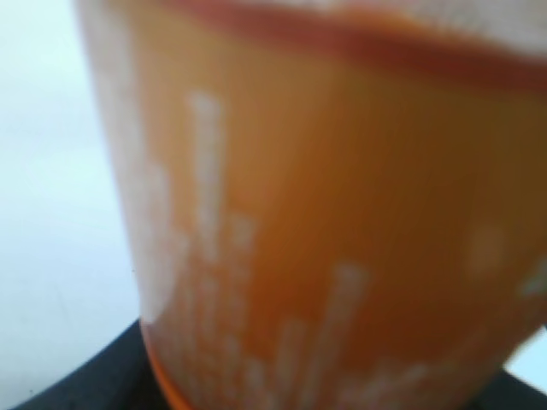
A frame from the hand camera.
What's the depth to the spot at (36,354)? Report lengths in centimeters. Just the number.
17
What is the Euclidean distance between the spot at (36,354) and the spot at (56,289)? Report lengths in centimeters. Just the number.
3
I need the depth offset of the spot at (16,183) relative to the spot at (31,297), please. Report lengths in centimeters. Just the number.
4
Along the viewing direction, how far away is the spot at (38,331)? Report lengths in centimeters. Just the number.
17
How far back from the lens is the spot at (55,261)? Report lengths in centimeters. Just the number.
19
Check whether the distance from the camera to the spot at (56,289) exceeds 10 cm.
Yes.
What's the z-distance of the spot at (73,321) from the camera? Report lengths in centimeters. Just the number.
18
